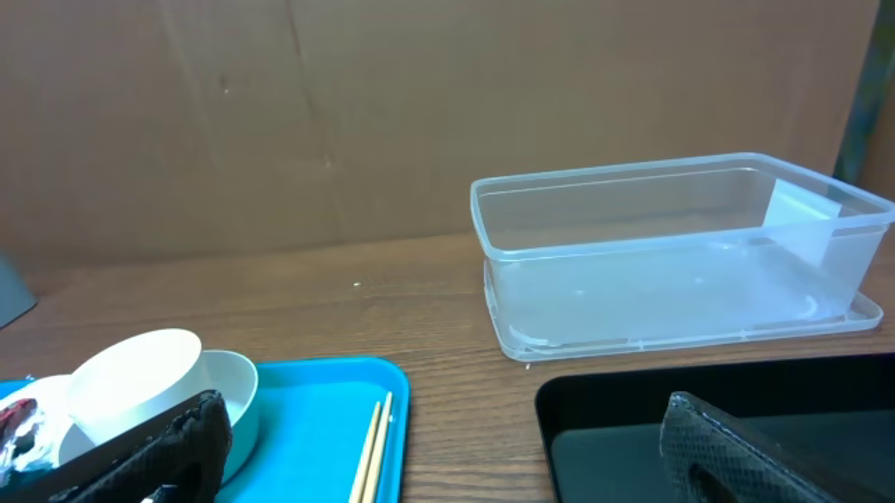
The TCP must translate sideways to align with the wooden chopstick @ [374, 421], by 5.2 cm left.
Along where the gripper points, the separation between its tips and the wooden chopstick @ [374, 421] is 17.9 cm.
